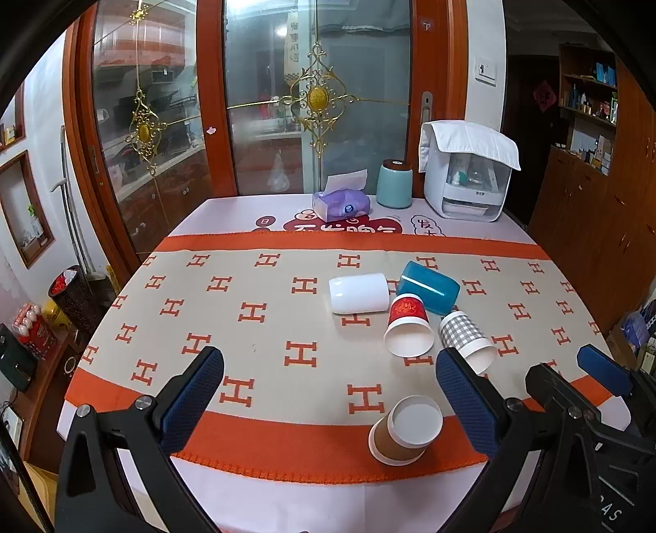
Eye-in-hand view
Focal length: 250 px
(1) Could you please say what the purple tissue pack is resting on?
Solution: The purple tissue pack is on the table, near its back edge.
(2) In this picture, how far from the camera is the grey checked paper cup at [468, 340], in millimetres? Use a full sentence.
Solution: The camera is separated from the grey checked paper cup at [468, 340] by 291 mm.
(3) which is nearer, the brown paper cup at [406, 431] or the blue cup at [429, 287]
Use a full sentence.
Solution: Between the blue cup at [429, 287] and the brown paper cup at [406, 431], the nearer to the camera turns out to be the brown paper cup.
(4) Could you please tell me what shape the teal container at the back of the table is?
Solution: Roughly cylindrical
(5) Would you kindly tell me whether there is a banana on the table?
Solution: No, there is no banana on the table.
